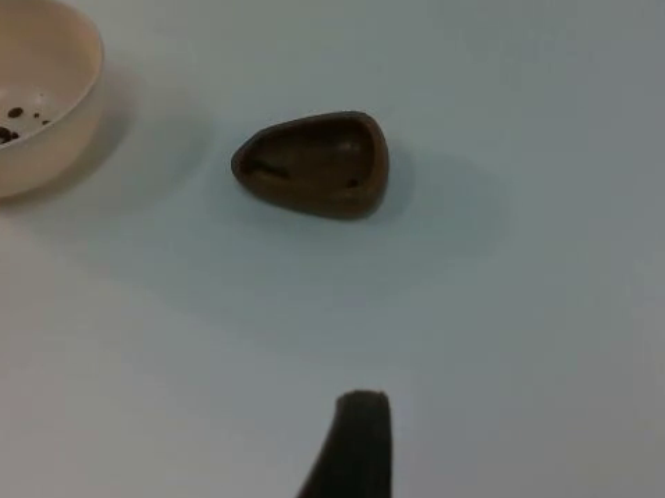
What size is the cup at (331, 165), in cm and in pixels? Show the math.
True span ~ 9.4 cm
Edges: (231, 165), (388, 165)
Span in pixels = 388 - 231 = 157 px
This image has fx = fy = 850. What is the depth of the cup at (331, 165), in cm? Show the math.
Distance from the camera = focal length * true span / span in pixels = 850 * 9.4 / 157 = 50.9 cm
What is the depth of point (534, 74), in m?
0.582
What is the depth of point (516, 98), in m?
0.566
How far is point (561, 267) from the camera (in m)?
0.474
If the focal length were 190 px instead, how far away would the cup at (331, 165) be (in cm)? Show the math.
Distance from the camera = focal length * true span / span in pixels = 190 * 9.4 / 157 = 11.4 cm
